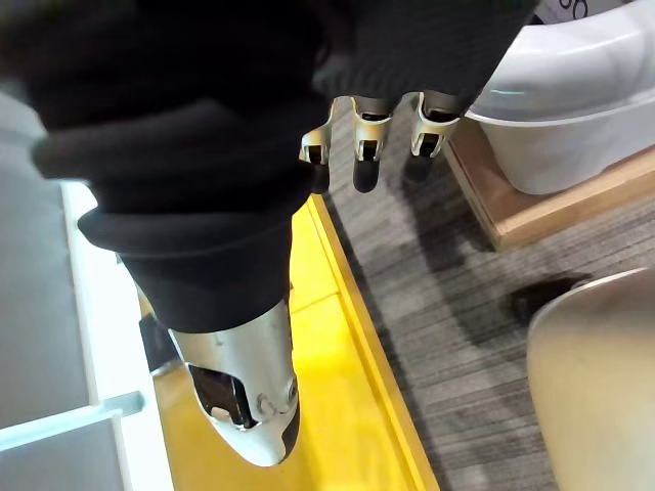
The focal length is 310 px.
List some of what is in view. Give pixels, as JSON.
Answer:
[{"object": "white bin", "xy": [573, 114]}]

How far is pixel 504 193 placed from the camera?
388 millimetres

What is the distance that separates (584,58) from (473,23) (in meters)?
0.15

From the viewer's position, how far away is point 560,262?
513 mm

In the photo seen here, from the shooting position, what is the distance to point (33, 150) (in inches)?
2.01

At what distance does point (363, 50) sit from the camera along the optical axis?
61 mm

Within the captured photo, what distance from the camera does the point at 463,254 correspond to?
0.58 m

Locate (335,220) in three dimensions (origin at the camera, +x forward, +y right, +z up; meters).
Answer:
(0.724, 0.035, 0.086)

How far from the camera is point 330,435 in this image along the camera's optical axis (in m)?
0.44

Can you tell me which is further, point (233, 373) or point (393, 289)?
point (393, 289)

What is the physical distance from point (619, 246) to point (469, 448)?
0.41 meters

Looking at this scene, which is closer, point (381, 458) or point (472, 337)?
point (381, 458)

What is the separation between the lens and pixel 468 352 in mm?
563

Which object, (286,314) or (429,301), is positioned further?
(429,301)

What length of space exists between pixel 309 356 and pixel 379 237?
1.028ft

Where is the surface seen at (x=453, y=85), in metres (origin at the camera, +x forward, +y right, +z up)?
(0.079, 0.034, 0.044)

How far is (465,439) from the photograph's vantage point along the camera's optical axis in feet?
1.80

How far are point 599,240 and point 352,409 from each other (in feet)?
1.53
